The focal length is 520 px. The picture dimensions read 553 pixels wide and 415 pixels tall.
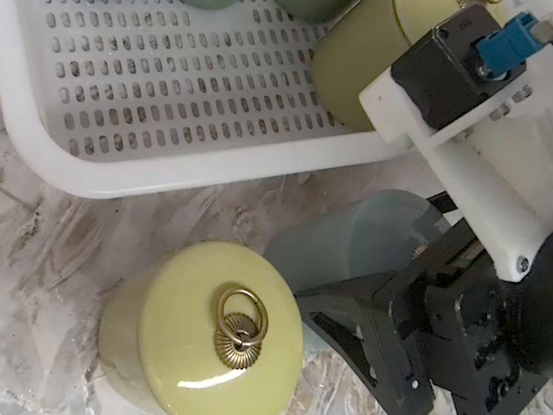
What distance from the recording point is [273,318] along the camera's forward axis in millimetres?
234

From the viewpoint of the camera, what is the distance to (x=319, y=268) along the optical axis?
0.289 meters

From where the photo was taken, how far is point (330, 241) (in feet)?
0.940

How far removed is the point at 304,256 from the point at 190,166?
4.34 inches

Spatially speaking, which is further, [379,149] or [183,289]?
[379,149]

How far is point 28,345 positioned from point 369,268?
0.180m

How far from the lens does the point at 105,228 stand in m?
0.293

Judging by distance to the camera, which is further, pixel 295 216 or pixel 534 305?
pixel 295 216

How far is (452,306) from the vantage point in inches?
8.63

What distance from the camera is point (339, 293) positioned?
0.838 feet

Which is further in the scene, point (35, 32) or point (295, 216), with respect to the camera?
point (295, 216)

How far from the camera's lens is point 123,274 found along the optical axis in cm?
29.3

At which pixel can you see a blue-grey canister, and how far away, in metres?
(350, 237), 0.277 metres

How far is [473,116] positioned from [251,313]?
0.356 ft

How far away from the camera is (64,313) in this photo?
270 mm

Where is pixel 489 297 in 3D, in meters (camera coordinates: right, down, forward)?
(0.076, 0.032, 0.229)

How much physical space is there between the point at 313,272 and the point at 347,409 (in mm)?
110

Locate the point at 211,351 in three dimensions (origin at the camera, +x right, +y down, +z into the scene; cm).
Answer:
(-2.8, 5.6, 21.4)
